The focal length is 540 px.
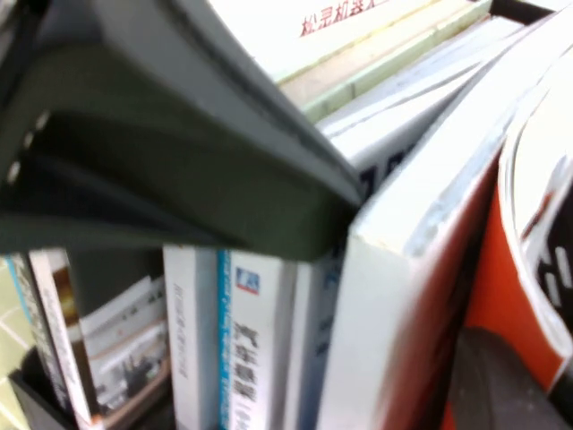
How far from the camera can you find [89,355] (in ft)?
0.71

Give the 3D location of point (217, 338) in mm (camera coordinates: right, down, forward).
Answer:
(-26, 48, 224)

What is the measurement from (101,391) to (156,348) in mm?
28

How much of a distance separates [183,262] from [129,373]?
0.08 metres

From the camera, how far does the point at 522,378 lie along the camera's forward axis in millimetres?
92

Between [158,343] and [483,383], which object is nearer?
[483,383]

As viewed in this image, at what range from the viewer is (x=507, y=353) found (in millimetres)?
101

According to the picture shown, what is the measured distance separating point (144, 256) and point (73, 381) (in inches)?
2.63

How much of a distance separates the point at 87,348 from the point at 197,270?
0.06 metres

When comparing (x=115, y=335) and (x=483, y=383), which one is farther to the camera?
(x=115, y=335)

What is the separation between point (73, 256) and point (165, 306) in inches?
2.29

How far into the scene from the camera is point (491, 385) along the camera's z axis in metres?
0.09

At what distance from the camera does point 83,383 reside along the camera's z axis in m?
0.23

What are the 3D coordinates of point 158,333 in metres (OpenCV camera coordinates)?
(-0.052, 0.049, 0.237)

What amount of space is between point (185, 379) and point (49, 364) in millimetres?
64

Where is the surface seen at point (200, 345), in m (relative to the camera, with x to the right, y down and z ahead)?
(-0.032, 0.050, 0.219)

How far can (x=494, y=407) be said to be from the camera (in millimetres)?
84

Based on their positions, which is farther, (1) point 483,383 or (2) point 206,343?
(2) point 206,343

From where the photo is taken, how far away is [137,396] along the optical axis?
0.25 meters

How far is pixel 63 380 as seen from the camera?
0.25 m

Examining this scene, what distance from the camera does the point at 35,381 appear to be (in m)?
0.28
